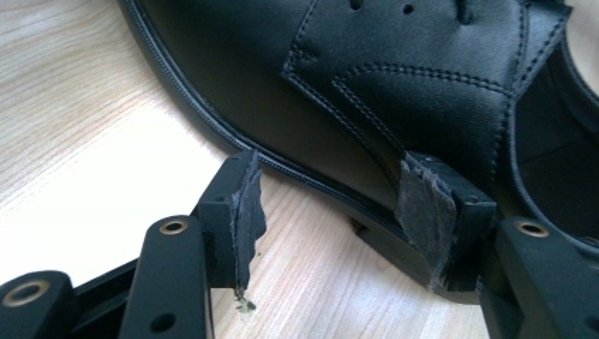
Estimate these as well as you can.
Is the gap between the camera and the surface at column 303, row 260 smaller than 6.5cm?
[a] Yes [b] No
b
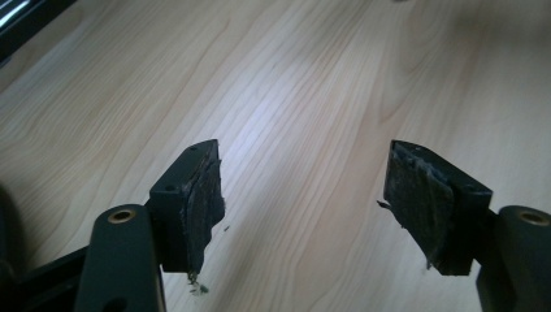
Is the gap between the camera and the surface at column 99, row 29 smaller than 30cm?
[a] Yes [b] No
a
